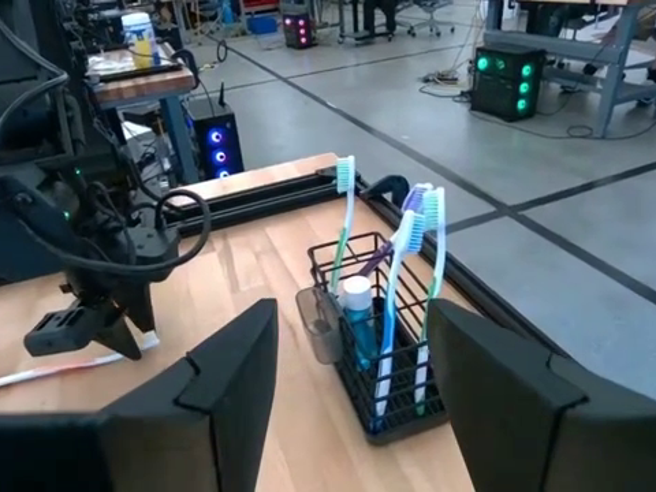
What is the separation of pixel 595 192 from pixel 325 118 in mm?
2063

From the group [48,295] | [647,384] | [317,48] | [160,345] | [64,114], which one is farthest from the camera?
[317,48]

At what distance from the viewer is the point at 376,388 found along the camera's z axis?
34.5 cm

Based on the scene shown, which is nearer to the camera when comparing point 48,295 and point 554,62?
point 48,295

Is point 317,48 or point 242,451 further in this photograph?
point 317,48

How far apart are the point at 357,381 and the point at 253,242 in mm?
319

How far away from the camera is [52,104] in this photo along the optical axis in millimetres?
338

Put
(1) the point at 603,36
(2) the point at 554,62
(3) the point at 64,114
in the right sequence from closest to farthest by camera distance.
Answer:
(3) the point at 64,114 < (1) the point at 603,36 < (2) the point at 554,62

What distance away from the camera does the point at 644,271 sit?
5.842 feet

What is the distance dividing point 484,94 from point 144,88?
259.5 centimetres

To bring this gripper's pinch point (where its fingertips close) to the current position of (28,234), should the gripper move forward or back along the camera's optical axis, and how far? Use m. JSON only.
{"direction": "forward", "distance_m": 0.195}

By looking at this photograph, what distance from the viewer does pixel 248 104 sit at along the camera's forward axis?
13.659ft

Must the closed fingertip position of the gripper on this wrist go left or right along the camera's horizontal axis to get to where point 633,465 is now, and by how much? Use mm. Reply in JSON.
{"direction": "right", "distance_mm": 25}

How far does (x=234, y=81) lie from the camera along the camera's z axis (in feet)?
15.794

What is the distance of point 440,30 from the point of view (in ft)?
18.515

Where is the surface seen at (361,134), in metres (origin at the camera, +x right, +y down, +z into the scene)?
(0.243, -0.826, 3.282)

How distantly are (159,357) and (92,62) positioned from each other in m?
2.066

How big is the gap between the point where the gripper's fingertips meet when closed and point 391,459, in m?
0.282

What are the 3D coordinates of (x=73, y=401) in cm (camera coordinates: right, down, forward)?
(-24.4, 14.8, 41.5)

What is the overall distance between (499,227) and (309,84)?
3.113 metres

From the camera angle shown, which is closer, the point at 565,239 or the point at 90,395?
the point at 90,395

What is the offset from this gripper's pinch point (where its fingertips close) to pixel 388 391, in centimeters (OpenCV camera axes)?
(4.2, 10.3, 25.9)

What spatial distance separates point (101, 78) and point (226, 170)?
2.995 feet

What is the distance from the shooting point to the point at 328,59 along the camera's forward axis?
5.327 m

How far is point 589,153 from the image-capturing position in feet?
8.909

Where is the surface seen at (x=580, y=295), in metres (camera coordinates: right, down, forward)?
(0.951, 0.188, 1.691)

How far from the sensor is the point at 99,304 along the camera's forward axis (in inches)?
15.45
